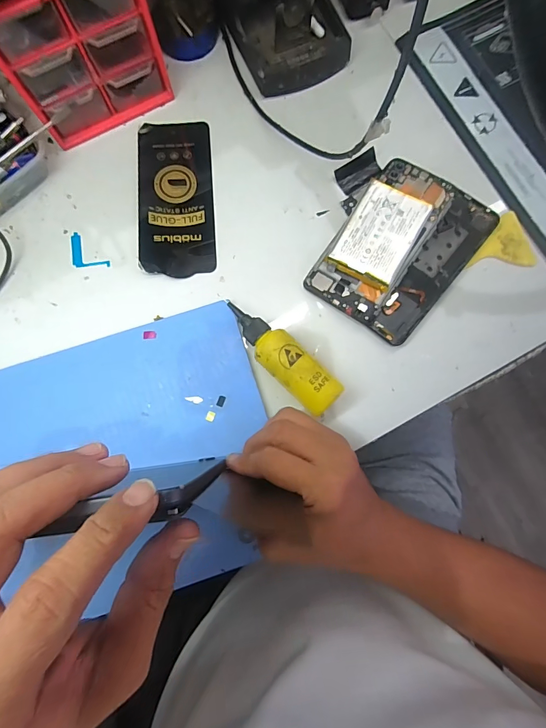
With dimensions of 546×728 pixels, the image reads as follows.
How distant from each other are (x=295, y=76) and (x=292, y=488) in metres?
0.38

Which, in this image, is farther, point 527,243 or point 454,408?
point 454,408

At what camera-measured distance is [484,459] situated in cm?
108.5

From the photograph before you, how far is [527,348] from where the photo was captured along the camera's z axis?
0.34 m

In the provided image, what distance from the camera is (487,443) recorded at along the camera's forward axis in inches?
42.97

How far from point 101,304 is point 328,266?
0.21 m

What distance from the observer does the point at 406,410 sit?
1.099ft

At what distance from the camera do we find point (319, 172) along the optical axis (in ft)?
1.20

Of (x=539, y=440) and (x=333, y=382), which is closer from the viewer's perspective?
(x=333, y=382)

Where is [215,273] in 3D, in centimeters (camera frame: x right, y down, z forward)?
(-5.5, -8.6, 35.5)

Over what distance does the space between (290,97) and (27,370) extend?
14.46 inches

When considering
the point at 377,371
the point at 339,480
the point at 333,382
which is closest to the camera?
the point at 339,480

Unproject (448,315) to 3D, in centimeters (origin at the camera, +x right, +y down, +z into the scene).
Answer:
(16.1, -4.4, 34.4)

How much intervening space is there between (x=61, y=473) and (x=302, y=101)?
0.41 m

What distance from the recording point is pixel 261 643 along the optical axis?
0.30 metres

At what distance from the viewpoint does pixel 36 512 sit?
136mm

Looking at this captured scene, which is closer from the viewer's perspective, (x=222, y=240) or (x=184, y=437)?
(x=184, y=437)

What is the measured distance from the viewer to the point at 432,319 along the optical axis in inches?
13.42

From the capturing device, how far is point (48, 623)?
111 millimetres

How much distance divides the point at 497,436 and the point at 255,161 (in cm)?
106.5

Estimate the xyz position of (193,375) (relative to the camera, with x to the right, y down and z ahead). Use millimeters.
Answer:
(-70, 10, 331)

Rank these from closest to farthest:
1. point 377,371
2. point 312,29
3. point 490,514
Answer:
1. point 377,371
2. point 312,29
3. point 490,514

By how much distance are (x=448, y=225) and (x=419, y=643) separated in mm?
362
